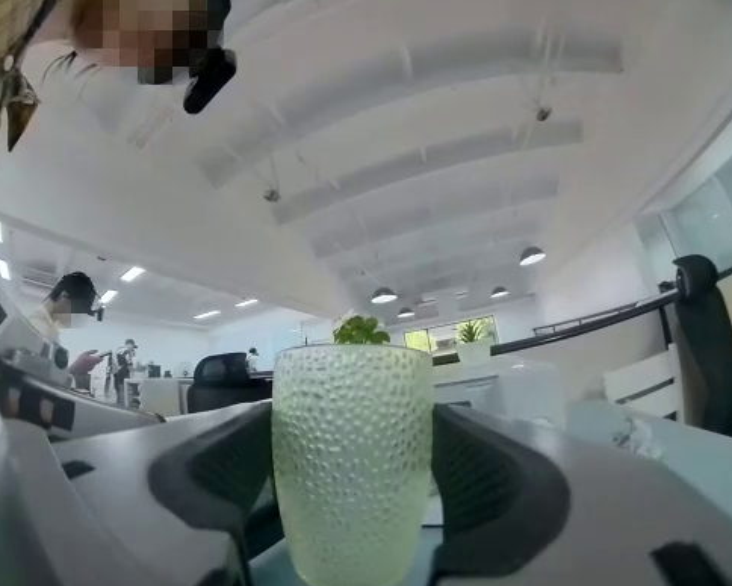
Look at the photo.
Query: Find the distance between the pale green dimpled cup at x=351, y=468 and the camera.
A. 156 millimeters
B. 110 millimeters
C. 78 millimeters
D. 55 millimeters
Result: D
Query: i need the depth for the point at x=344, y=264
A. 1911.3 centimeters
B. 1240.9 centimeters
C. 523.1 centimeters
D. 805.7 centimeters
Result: C
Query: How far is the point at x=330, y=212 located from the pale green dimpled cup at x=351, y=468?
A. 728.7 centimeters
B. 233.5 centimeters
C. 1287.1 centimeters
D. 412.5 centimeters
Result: D
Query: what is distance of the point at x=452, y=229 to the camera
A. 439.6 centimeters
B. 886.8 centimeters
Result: A
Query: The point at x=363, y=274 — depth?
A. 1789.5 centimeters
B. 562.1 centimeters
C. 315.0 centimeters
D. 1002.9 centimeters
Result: B
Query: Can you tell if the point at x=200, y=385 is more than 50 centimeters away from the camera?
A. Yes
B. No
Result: A
